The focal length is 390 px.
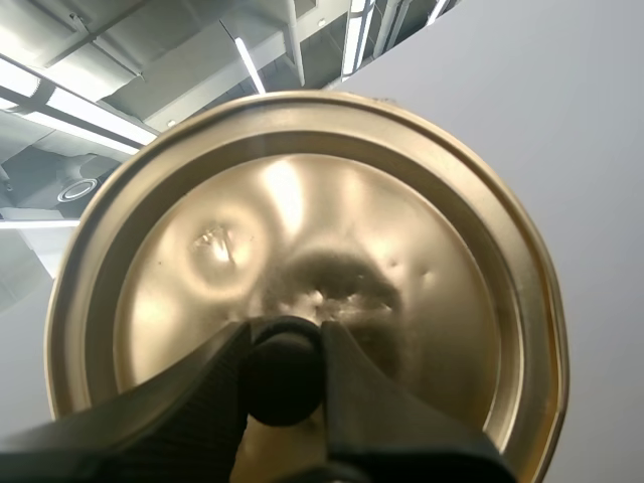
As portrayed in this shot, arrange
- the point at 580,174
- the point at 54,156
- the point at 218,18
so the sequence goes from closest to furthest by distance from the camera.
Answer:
the point at 580,174 → the point at 218,18 → the point at 54,156

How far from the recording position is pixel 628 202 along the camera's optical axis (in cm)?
39.4

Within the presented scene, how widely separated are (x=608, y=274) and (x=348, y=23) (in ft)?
9.990

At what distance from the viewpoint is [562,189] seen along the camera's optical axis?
400 millimetres

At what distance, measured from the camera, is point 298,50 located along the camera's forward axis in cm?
339.9

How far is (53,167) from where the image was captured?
9.747ft

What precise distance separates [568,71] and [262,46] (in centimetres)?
310.1

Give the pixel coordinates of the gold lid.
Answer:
[303,273]

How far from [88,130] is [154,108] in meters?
0.978

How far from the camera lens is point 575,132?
1.330 feet

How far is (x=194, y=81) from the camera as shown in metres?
3.008

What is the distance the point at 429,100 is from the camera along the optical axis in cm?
43.4

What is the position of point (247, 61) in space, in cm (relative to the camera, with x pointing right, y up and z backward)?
(-65.7, 142.0, -311.7)

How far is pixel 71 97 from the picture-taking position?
1.868m

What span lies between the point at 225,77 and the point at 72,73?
1438 mm

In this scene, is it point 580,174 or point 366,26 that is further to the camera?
point 366,26

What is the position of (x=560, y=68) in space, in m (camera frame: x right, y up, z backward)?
(0.250, 0.183, -0.417)

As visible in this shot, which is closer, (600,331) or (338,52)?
(600,331)
